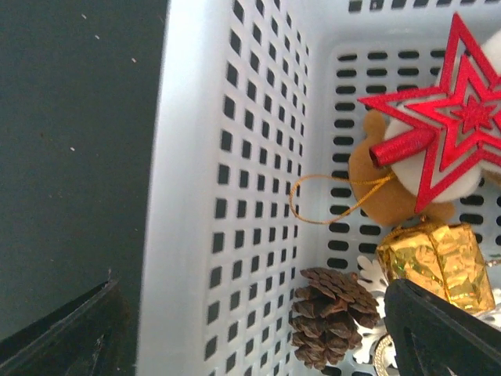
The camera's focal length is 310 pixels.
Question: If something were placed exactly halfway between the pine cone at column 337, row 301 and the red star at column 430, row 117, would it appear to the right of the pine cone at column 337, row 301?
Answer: Yes.

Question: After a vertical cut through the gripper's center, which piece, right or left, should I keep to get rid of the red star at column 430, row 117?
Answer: Left.

